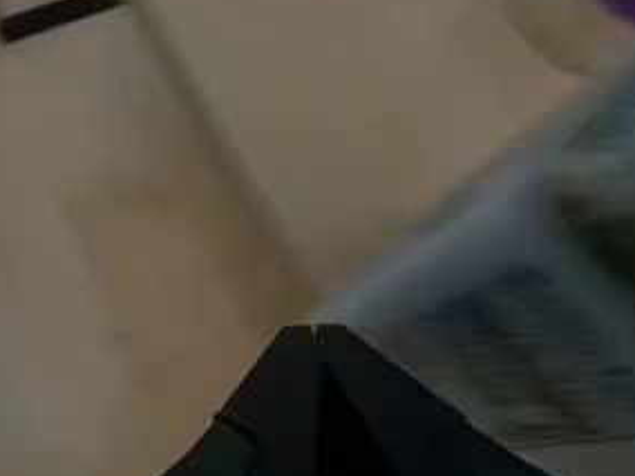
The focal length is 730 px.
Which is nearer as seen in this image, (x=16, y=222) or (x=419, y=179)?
(x=419, y=179)

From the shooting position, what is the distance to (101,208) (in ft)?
0.922

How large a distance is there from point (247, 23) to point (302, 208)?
0.042 meters

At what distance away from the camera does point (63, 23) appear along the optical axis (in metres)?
0.301

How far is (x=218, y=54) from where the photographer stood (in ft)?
0.483

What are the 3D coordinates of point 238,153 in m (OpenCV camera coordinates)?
(-0.016, -0.017, 0.143)

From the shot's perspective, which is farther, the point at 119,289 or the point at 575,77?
the point at 119,289

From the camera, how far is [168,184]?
0.962 ft

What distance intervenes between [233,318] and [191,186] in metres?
0.057

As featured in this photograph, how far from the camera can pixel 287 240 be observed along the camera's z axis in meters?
0.141

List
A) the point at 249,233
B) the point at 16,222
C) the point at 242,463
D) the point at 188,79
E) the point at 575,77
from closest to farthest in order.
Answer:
the point at 242,463, the point at 188,79, the point at 575,77, the point at 16,222, the point at 249,233

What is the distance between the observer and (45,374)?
255 millimetres

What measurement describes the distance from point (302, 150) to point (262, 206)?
15 mm

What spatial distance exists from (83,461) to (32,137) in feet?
0.417

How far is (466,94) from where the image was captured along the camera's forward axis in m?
0.164

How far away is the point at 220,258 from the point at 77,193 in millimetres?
62

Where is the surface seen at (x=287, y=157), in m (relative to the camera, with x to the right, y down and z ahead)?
(-0.006, -0.016, 0.145)

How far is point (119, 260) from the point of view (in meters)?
0.277

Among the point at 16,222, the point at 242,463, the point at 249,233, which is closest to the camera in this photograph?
the point at 242,463

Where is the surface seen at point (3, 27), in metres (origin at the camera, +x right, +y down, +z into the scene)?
(-0.132, -0.088, 0.291)

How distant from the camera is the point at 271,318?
290mm

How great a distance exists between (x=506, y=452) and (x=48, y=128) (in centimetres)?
25.7
